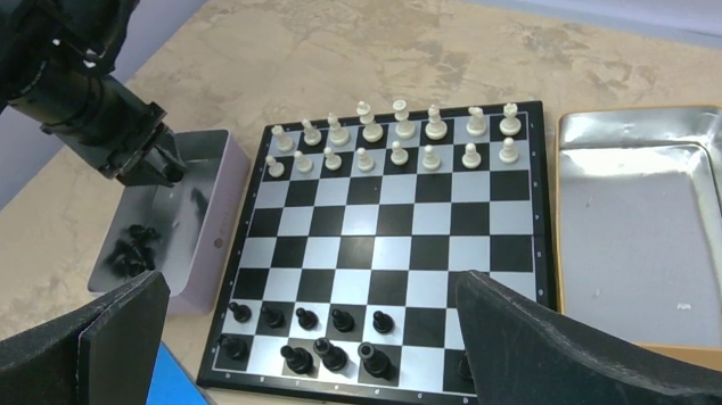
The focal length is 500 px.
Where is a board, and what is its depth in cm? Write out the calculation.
Pixel: (354, 241)
Opposite edges: (236, 229), (553, 265)
Apparent span = √((553 - 236)² + (265 - 229)²) = 319 px
True span ≈ 28.1 cm
Depth = focal length × true span / apparent span = 500 × 28.1 / 319 = 44.0 cm
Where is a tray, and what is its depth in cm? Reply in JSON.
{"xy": [666, 270], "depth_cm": 35.6}
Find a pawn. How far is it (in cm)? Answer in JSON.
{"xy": [398, 156], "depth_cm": 46.0}
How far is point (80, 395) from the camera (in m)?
0.095
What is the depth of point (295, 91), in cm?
58.3
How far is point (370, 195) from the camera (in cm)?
45.4
